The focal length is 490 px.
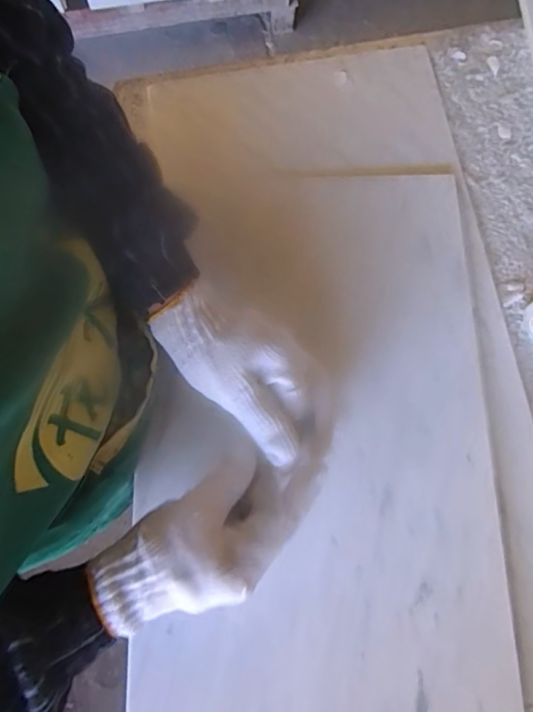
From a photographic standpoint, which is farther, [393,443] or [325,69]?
[325,69]

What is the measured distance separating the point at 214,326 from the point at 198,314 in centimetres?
1.5

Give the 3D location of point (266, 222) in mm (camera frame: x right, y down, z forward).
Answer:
(0, -136, 473)

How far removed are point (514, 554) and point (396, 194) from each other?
328mm

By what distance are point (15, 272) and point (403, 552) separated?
1.191ft

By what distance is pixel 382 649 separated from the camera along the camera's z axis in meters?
0.419

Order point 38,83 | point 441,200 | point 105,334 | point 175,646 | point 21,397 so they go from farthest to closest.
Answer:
point 441,200 → point 175,646 → point 105,334 → point 38,83 → point 21,397

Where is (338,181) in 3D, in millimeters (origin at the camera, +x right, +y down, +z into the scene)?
(71, -176, 468)

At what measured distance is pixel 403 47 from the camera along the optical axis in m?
0.499

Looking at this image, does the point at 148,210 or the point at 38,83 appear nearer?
the point at 38,83

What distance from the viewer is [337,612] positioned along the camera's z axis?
42.0 cm

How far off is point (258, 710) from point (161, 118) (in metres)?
0.534

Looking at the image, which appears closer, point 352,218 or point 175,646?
point 175,646

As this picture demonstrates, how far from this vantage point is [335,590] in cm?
42.2

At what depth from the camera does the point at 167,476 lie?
446 millimetres

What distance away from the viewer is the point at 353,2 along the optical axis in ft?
4.632

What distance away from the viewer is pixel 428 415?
43.7cm

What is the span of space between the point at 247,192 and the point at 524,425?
33.6 centimetres

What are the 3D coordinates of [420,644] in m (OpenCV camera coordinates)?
(0.120, 0.219, 0.419)

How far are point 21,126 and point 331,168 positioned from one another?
32.3 centimetres

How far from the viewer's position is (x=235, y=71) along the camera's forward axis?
49.5cm

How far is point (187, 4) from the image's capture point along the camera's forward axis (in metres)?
1.197

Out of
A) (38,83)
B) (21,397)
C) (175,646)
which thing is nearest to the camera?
(21,397)
